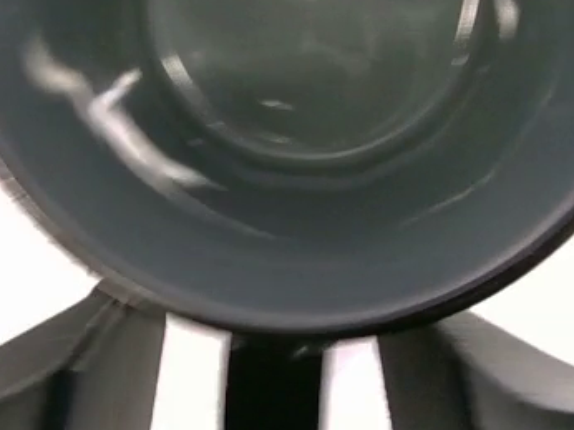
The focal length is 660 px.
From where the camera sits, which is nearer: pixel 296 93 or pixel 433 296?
pixel 433 296

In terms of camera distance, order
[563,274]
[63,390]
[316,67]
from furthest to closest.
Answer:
[563,274], [316,67], [63,390]

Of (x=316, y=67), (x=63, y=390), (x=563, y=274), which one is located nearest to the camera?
(x=63, y=390)

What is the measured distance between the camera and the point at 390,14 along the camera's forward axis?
5.62 inches

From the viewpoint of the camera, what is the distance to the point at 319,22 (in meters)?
0.144

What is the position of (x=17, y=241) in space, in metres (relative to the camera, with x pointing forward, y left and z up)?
(0.175, 0.073, -0.007)

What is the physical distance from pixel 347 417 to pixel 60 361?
111 mm

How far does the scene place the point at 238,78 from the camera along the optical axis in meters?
0.144

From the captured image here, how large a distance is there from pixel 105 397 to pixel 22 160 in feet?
0.121

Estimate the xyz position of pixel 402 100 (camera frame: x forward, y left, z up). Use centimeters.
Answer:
(14.5, -2.6, 2.6)

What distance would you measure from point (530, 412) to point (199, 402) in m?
0.131

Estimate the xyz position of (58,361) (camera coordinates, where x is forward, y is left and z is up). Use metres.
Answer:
(0.087, 0.030, -0.019)

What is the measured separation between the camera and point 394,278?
0.317 ft

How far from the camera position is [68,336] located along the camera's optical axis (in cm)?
9.7

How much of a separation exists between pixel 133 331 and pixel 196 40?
0.065m

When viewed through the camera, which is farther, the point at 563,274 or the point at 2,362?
the point at 563,274

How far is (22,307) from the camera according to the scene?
0.590ft

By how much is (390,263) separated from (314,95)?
5.7cm

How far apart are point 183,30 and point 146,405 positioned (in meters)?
0.079

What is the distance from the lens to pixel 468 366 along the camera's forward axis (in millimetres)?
86

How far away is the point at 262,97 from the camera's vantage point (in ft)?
0.477

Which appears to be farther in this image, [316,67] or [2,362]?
[316,67]

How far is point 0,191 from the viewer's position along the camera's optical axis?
17.2cm
